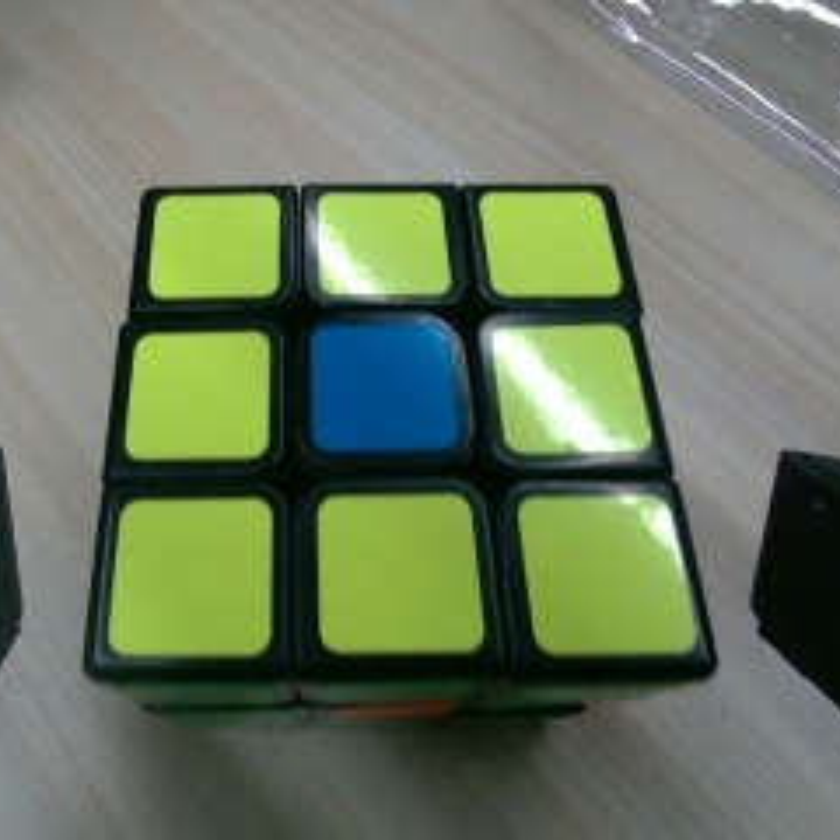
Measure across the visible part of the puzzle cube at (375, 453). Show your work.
Actual size ≈ 5.4 cm
Endpoints: (110, 453), (670, 453)
Size in pixels = 670 − 110 = 560 px
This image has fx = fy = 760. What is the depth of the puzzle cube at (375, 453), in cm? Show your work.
Depth = focal length × actual size ÷ size in pixels = 760 × 5.4 ÷ 560 = 7.3 cm
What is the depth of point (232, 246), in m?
0.085
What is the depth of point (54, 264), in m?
0.157
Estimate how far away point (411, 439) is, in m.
0.074
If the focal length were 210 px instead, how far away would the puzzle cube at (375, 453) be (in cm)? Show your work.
Depth = focal length × actual size ÷ size in pixels = 210 × 5.4 ÷ 560 = 2.0 cm
